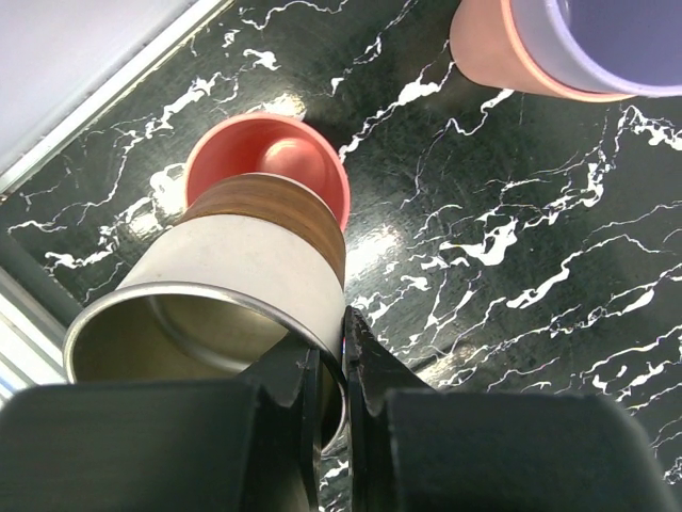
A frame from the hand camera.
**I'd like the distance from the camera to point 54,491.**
2.9 centimetres.

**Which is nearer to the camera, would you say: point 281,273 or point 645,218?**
Point 281,273.

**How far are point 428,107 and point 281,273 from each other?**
21.5 centimetres.

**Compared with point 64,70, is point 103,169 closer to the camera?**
Nope.

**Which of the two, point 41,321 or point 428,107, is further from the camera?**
Point 41,321.

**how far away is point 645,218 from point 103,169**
39.2 centimetres.

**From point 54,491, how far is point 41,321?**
37.9 centimetres.

